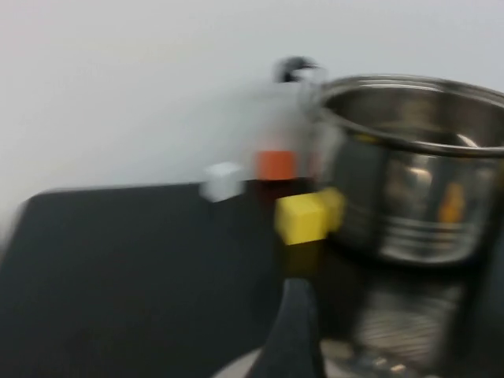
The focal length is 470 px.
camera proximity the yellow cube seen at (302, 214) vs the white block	yellow cube
